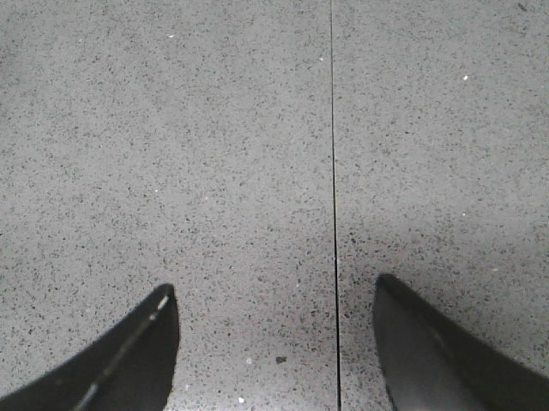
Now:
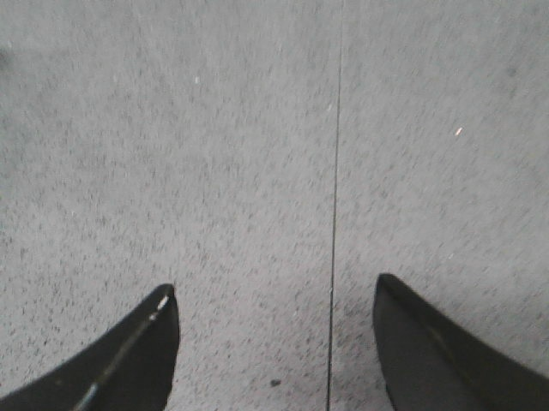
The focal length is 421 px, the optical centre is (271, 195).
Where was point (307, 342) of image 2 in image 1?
[312, 315]
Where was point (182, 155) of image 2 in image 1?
[162, 121]
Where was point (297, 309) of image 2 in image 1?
[299, 281]
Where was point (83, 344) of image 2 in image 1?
[71, 332]
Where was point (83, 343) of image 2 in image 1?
[71, 331]
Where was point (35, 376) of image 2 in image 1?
[23, 368]
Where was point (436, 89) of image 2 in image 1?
[438, 32]
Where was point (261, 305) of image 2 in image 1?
[259, 279]
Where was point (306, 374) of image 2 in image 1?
[313, 348]
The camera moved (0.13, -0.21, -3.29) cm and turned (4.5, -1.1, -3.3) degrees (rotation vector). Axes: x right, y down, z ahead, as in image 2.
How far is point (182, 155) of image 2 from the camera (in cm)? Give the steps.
Same point in image 1: (162, 121)
Lens distortion: small
Without the rotation = (162, 121) rotated by (-4.5, 1.1, 3.3) degrees = (175, 149)
Shift in x = 175 - 182 = -7 px, too small to triangulate
Estimated depth ≈ 41.9 cm
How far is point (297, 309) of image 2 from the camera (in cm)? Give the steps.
Same point in image 1: (299, 281)
Lens distortion: small
Without the rotation = (299, 281) rotated by (-4.5, 1.1, 3.3) degrees = (302, 318)
Shift in y = 318 - 309 = 9 px, too small to triangulate
Estimated depth ≈ 33.8 cm
